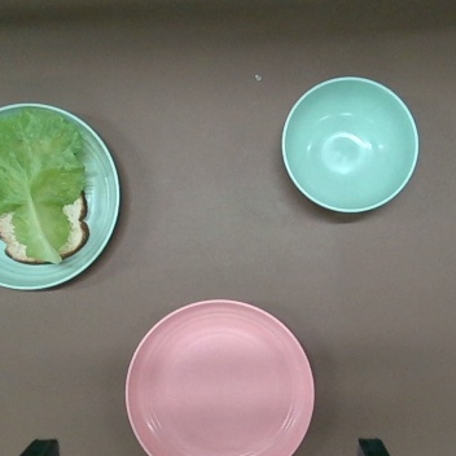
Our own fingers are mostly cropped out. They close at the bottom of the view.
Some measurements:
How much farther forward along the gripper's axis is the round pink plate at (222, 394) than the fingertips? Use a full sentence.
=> The axial distance from the jaws to the round pink plate at (222, 394) is 37.3 centimeters.
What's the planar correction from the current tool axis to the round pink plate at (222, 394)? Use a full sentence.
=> The sideways and vertical offset from the gripper's axis to the round pink plate at (222, 394) is 1.1 centimeters left and 11.6 centimeters down.
